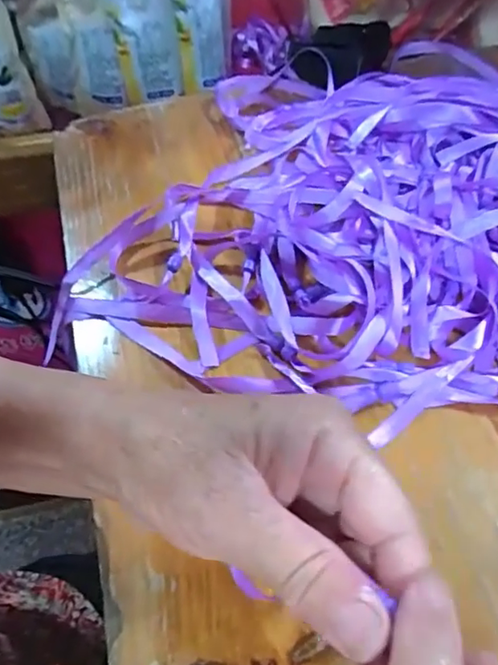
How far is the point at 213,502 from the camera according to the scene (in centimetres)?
15.2

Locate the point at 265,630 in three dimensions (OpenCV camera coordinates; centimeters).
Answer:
(0.7, 13.1, 22.6)

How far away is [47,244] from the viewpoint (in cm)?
57.7

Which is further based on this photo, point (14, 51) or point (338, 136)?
point (14, 51)

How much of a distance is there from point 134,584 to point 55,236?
15.95 inches

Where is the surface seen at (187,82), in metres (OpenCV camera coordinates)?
(-0.054, -0.236, 0.577)

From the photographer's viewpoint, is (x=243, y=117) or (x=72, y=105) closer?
(x=243, y=117)

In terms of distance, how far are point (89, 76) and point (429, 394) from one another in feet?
1.498

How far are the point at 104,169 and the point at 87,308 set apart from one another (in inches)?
5.57

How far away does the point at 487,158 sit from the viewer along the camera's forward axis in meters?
0.371

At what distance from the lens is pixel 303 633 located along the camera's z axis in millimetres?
222

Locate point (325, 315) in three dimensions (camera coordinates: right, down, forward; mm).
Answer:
(46, -8, 316)

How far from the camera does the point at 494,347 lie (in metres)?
0.297

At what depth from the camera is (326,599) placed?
0.471ft

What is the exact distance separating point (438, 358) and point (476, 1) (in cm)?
43.7

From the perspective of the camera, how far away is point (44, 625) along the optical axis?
13.95 inches

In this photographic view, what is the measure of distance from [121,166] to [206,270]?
0.142 meters

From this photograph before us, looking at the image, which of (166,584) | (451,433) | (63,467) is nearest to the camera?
(63,467)

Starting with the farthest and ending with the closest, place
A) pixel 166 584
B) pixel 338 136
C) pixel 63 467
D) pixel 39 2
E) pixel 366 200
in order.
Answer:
pixel 39 2, pixel 338 136, pixel 366 200, pixel 166 584, pixel 63 467

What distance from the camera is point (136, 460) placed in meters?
0.170

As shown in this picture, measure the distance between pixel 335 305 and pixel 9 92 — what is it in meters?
0.395

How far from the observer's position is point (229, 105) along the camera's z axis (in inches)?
18.85

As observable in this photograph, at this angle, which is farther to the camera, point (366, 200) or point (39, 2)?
point (39, 2)
